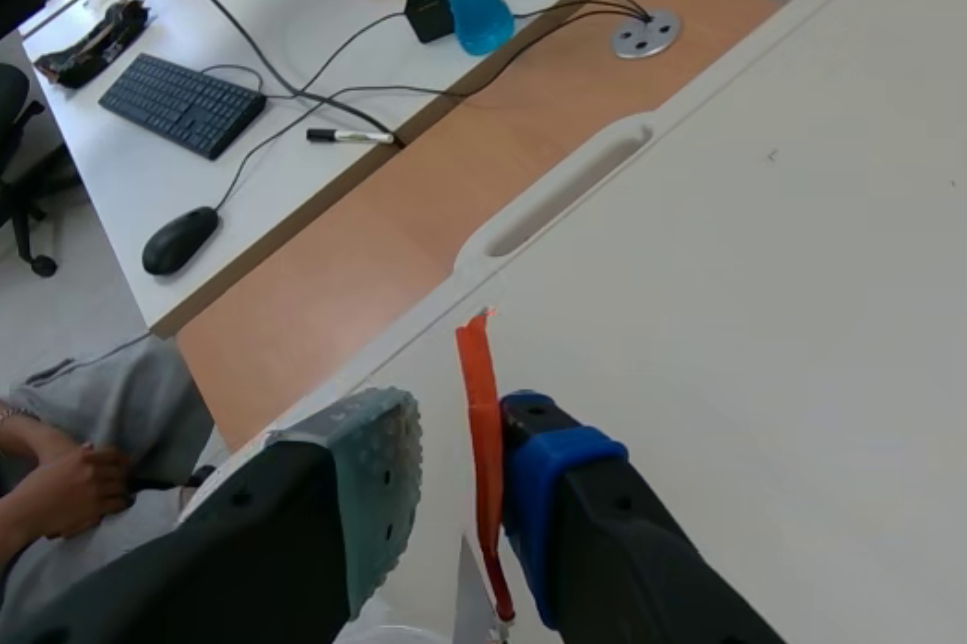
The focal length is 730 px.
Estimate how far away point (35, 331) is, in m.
2.234
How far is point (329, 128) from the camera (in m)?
0.858
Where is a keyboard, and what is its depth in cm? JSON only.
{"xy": [194, 109], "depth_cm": 98.6}
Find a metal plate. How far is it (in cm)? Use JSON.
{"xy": [637, 39], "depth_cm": 75.0}
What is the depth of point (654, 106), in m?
0.690
